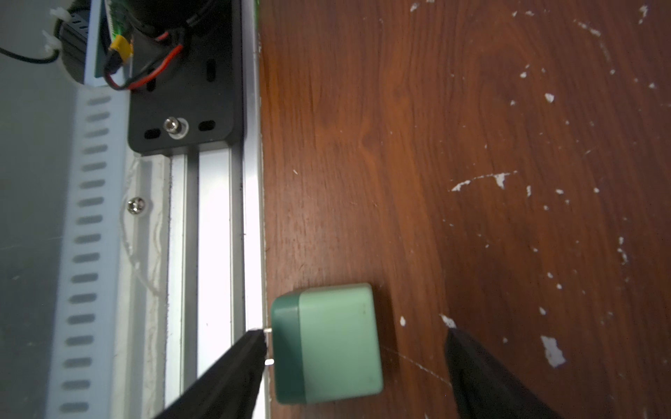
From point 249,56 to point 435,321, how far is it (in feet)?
0.624

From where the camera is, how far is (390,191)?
0.442 feet

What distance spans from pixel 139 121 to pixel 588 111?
26.8cm

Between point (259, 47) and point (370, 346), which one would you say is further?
point (259, 47)

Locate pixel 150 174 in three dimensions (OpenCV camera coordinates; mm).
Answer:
(-123, -22, 150)

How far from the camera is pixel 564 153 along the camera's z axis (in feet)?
0.426

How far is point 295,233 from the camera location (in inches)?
5.34

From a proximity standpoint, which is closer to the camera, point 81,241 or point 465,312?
point 465,312

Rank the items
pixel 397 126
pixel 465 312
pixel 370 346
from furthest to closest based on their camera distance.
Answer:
pixel 397 126
pixel 465 312
pixel 370 346

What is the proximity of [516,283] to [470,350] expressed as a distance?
0.064m

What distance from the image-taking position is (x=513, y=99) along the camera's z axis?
0.450 ft

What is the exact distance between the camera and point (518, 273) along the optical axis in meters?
0.122

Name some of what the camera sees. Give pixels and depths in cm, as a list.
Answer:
- aluminium rail (214, 217): 14.3 cm
- mint green plug (334, 344): 9.8 cm

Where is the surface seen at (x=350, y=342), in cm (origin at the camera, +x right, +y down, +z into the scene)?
(0.3, 5.1, 9.8)

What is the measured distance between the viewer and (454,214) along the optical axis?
0.424ft

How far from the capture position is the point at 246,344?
8.0cm

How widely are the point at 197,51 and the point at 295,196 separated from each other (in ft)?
0.363

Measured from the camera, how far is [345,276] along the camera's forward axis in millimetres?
129
